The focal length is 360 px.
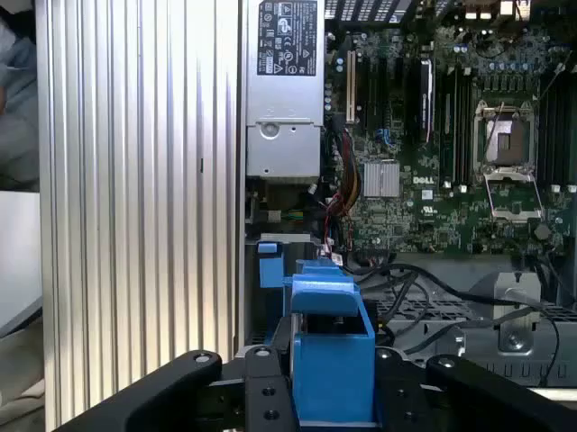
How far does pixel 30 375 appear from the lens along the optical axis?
0.477 metres

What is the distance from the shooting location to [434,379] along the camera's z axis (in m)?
0.102

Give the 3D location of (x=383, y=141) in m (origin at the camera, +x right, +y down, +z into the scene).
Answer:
(0.119, -0.098, 0.443)

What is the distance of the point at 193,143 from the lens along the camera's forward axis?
0.468 m

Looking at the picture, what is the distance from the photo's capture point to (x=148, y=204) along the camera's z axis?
0.468m

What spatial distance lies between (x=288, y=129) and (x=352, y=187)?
11.5 centimetres

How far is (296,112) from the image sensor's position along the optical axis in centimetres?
30.2

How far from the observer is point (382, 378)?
97mm

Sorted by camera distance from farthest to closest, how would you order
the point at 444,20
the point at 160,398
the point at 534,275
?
1. the point at 444,20
2. the point at 534,275
3. the point at 160,398

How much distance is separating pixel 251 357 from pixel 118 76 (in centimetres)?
47.3

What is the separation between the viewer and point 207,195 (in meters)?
0.471

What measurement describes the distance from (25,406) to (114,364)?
0.141 metres

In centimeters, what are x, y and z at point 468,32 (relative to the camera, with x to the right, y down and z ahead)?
(22.1, -23.1, 43.2)

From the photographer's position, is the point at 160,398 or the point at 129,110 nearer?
the point at 160,398

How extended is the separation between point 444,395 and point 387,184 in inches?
14.37

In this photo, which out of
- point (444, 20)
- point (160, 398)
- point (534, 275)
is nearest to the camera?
point (160, 398)

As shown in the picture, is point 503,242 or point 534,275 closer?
point 534,275

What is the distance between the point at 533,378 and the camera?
375 mm

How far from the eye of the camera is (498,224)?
0.449m

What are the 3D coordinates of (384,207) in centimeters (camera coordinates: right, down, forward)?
(12.1, -1.7, 44.8)

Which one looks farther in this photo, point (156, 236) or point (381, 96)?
point (156, 236)

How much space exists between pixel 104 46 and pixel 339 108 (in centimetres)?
31.7

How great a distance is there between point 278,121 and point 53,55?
36.5 centimetres
